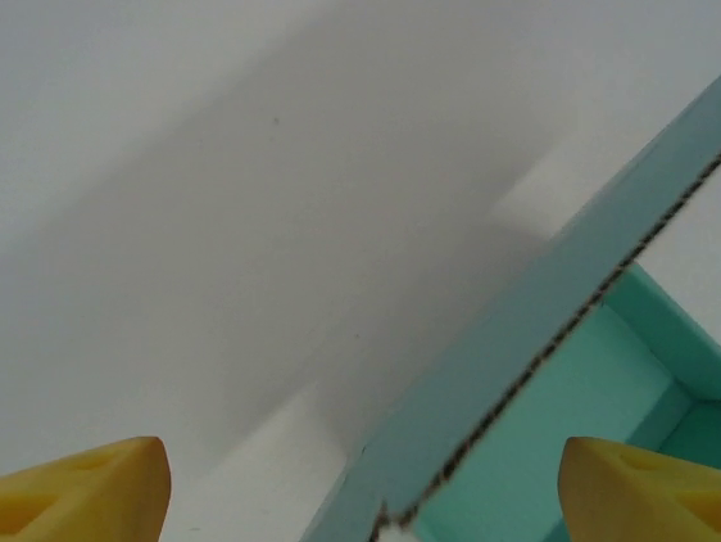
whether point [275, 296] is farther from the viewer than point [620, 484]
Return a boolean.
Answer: True
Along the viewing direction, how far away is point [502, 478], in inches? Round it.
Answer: Roughly 9in.
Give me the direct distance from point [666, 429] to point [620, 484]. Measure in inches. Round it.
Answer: The distance is about 8in.
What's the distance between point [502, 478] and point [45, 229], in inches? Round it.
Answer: Best guess: 9in.
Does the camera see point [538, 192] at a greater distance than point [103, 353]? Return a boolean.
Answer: True
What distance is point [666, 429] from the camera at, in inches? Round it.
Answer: About 9in from the camera.
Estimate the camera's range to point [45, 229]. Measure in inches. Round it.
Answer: The camera is 9in from point [45, 229].
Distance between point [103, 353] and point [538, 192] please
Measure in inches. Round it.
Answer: Looks like 9in.
